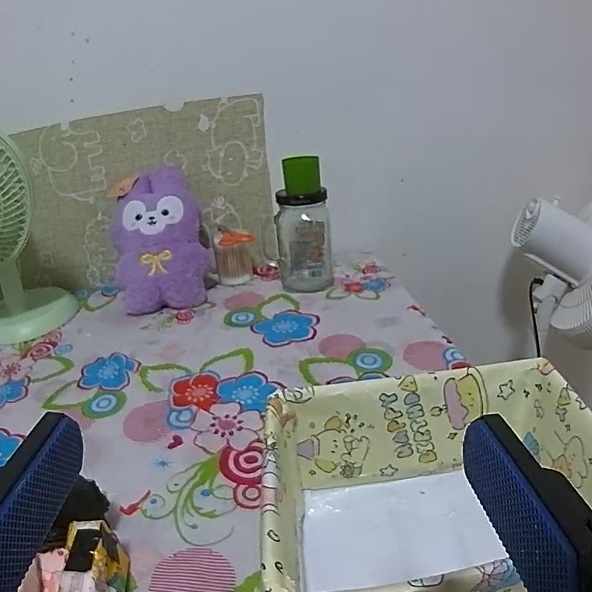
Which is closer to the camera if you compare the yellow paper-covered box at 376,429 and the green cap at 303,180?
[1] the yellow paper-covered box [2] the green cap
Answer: 1
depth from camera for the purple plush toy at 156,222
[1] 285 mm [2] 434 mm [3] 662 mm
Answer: 3
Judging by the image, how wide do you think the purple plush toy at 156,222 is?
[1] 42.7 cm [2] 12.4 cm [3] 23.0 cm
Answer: 2
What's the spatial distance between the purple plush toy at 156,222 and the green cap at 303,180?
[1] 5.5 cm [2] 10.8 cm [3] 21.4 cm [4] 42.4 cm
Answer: 3
